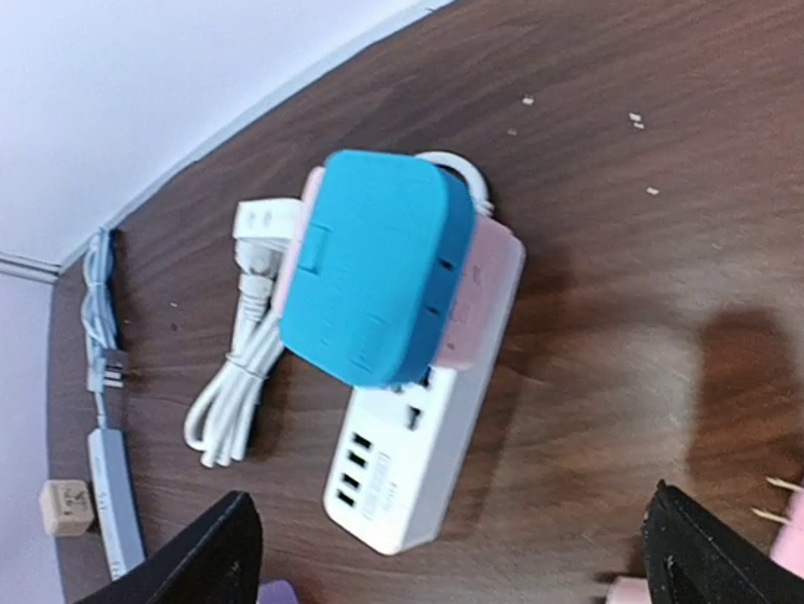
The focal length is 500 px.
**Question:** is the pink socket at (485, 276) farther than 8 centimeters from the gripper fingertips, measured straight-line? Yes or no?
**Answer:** yes

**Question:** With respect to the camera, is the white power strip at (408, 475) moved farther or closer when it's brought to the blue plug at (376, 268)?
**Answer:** closer

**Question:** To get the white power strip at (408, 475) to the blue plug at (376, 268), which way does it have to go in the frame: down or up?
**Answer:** up

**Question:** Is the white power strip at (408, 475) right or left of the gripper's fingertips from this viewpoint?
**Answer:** left

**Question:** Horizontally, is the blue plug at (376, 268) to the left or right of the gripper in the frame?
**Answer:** left

